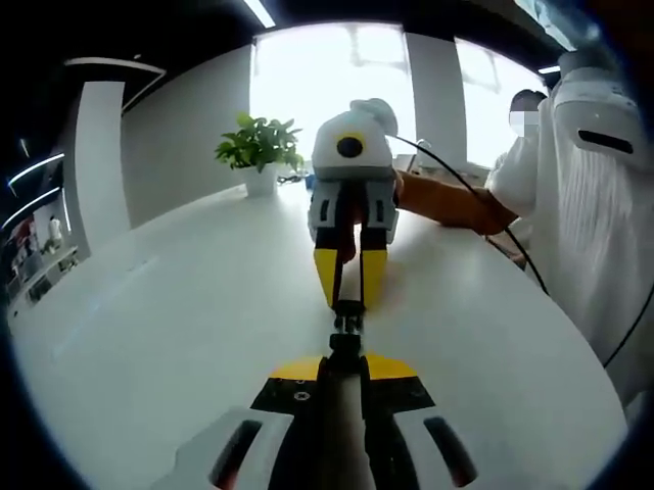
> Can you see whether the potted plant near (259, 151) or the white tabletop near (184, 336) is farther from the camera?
The potted plant
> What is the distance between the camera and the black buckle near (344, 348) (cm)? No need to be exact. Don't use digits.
Thirteen centimetres
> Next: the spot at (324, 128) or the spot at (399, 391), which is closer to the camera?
The spot at (399, 391)
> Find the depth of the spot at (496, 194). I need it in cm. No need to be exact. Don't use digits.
Twenty-seven centimetres
